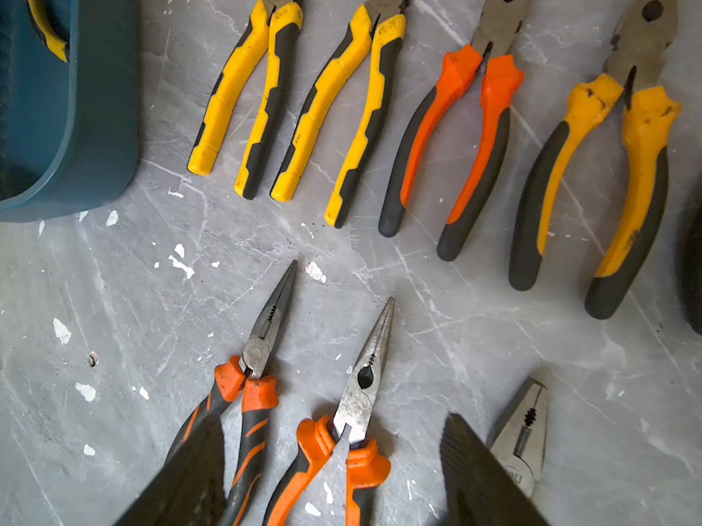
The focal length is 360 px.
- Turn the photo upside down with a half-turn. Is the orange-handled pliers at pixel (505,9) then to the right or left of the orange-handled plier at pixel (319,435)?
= left
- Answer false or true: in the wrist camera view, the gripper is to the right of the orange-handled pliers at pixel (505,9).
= false
